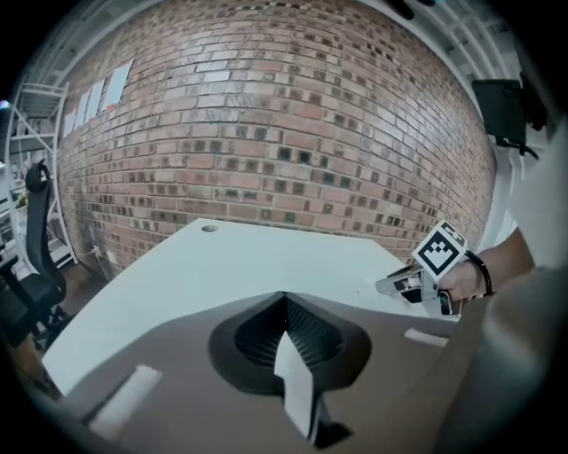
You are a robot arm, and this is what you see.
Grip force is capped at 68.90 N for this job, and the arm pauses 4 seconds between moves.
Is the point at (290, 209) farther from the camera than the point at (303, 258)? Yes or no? yes
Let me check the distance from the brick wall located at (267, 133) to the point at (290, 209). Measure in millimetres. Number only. 303
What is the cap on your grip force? My grip force is capped at 68.90 N.
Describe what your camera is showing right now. A fisheye view past a dark gripper shows a white table in front of a brick wall, with a person's hand at the right holding a device that has a black-and-white square marker on it.
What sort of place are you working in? An indoor room with a brick wall
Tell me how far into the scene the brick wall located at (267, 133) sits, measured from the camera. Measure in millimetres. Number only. 423
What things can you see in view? I can see a white table, a brick wall, a black chair, white shelving, papers on the wall, and a hand with a marker-tagged device.
